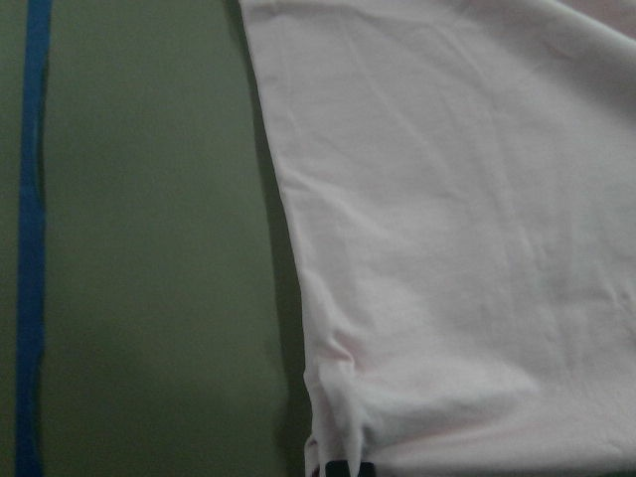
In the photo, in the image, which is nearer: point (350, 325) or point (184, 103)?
point (350, 325)

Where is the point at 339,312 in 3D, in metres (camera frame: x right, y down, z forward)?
(0.008, 0.029, 0.188)

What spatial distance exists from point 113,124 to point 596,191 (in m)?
0.223

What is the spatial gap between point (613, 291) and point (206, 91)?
0.665 feet

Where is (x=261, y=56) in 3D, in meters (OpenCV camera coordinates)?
(-0.027, -0.088, 0.221)

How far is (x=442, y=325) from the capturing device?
19.3cm

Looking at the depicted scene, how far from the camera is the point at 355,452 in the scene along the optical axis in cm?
16.0

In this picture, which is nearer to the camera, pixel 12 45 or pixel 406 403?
pixel 406 403

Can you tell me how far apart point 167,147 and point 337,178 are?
0.077 metres

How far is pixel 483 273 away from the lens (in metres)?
0.202

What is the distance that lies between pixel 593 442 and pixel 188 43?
244 mm

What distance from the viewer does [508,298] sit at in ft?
0.653

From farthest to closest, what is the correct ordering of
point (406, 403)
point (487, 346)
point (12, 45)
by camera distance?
point (12, 45) > point (487, 346) > point (406, 403)

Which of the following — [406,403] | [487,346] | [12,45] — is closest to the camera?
[406,403]

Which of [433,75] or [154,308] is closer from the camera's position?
[154,308]

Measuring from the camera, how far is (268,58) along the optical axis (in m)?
0.221

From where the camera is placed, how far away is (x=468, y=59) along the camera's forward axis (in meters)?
0.227

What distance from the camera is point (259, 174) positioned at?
20.6 centimetres

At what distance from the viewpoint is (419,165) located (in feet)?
0.697

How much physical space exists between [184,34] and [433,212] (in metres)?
0.144

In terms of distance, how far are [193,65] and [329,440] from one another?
0.568 ft

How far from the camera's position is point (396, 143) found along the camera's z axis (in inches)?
8.45

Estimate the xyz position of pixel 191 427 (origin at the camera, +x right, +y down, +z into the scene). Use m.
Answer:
(-0.049, 0.072, 0.179)
